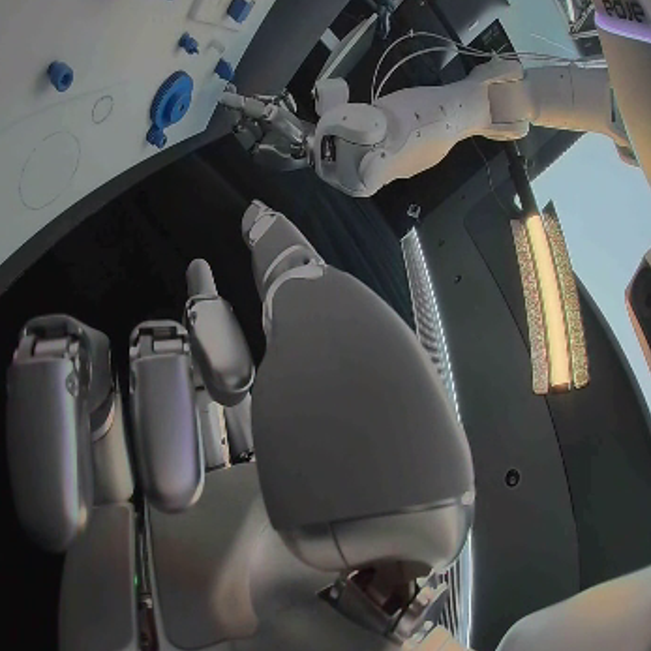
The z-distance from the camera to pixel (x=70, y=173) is 13.4 cm.
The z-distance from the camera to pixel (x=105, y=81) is 11.1 cm.
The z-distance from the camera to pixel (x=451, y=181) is 269.7 cm.
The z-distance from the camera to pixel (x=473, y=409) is 147.1 cm.
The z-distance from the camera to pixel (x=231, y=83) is 33.3 cm.
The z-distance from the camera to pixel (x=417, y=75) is 174.2 cm.
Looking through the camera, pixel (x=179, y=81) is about 19.1 cm away.
